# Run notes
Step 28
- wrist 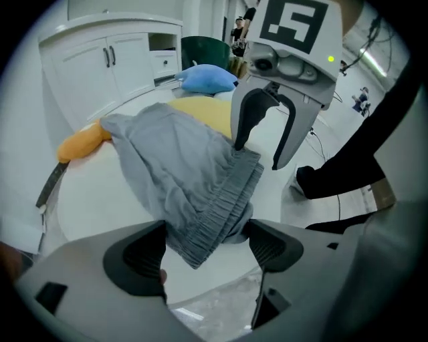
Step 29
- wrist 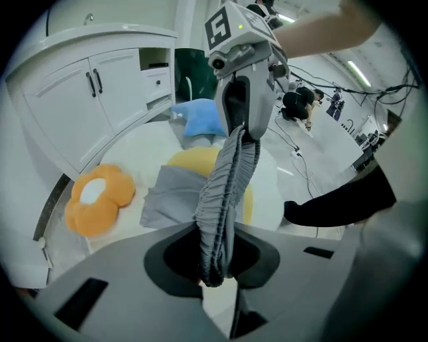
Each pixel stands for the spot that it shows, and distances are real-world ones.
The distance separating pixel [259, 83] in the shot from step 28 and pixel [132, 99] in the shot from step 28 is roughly 81.8 centimetres.
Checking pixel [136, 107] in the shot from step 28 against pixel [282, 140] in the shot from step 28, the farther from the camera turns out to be pixel [136, 107] in the shot from step 28.
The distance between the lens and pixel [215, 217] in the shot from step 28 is 8.9 centimetres.
